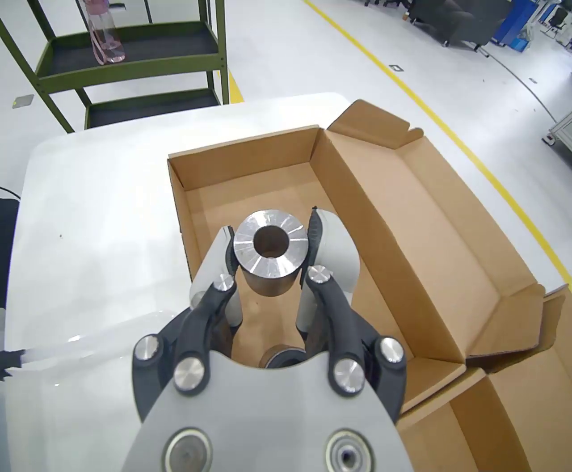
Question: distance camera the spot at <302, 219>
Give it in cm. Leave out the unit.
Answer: 30.3

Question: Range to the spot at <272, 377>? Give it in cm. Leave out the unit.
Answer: 5.7

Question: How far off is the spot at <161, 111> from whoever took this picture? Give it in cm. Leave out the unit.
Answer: 107.0

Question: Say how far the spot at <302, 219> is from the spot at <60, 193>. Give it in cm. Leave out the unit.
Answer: 35.4

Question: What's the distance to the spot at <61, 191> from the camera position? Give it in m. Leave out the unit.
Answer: 0.298

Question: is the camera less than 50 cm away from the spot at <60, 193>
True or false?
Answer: True

